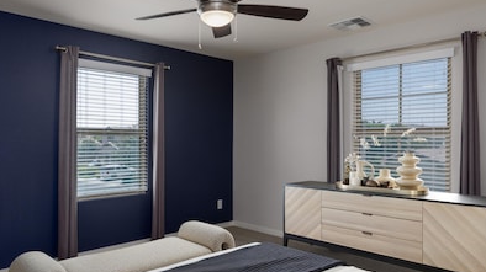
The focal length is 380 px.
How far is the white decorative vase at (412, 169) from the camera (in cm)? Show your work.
Opposite edges: (410, 151), (410, 190)
Real size ≈ 37.3 cm
Size in the image = 190 - 151 = 39 px
Depth = focal length · real size / size in the image = 380 · 37.3 / 39 = 363.4 cm
